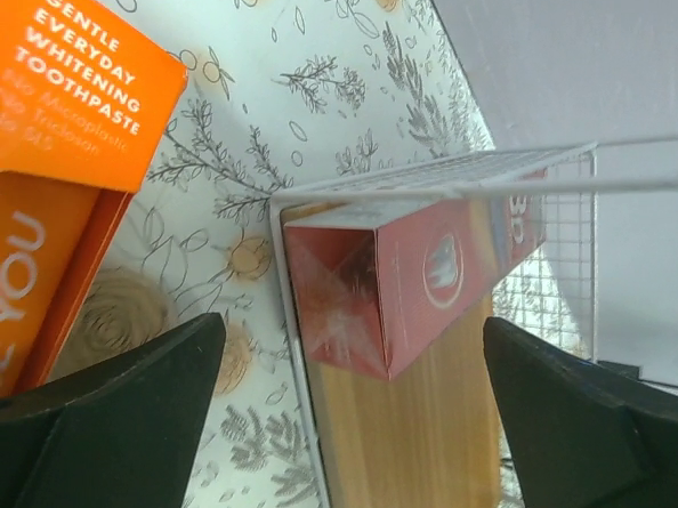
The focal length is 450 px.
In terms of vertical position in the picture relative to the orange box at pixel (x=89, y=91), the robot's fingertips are further down.
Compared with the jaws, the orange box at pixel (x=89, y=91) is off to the left.
